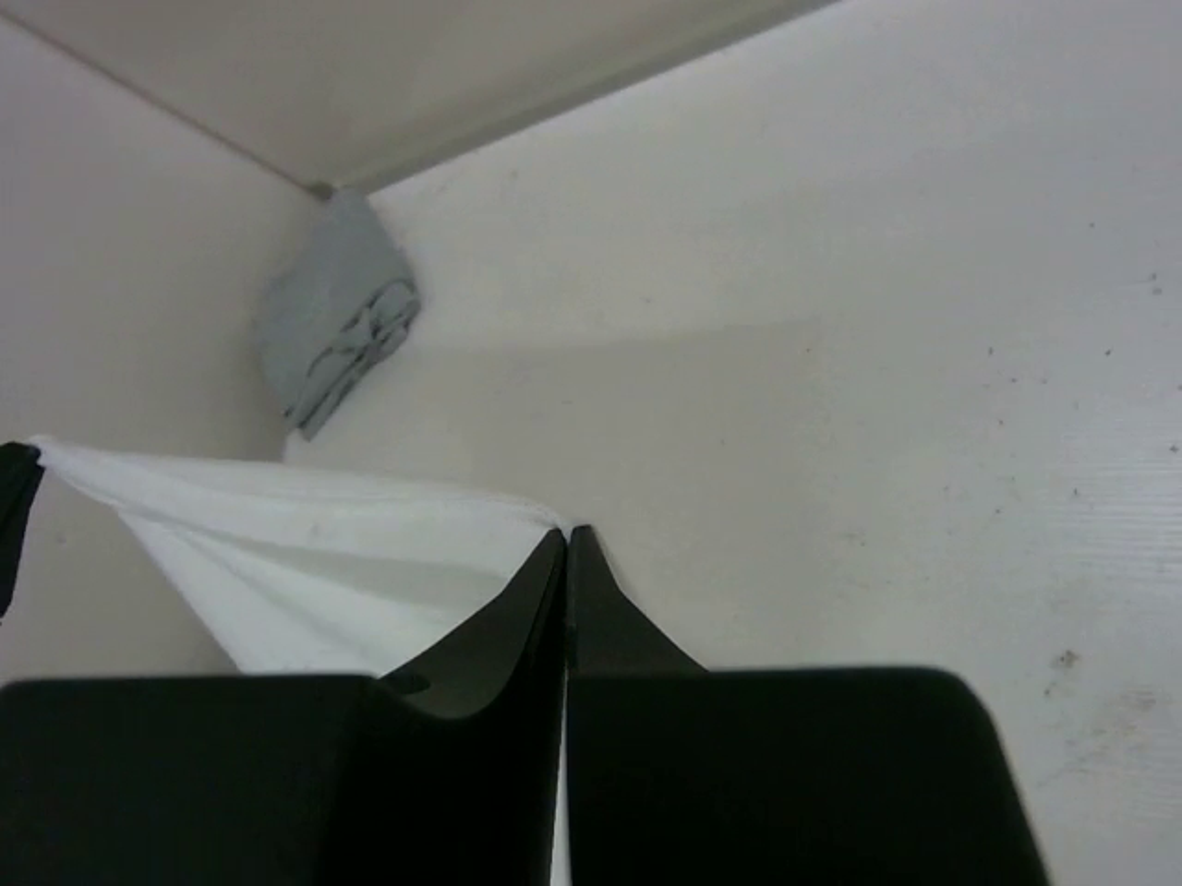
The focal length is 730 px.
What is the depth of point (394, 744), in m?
0.037
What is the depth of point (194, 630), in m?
0.781
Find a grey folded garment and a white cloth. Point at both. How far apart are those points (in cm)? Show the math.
Grey folded garment: at (338, 314), depth: about 71.8 cm
White cloth: at (316, 550), depth: about 25.2 cm
Gap in the image plane: about 23.0 cm
Depth gap = 71.8 - 25.2 = 46.6 cm
Straight-line distance = sqrt(gap in the image plane^2 + depth gap^2) = sqrt(23.0^2 + 46.6^2) = 52.0 cm
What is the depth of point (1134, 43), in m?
0.382
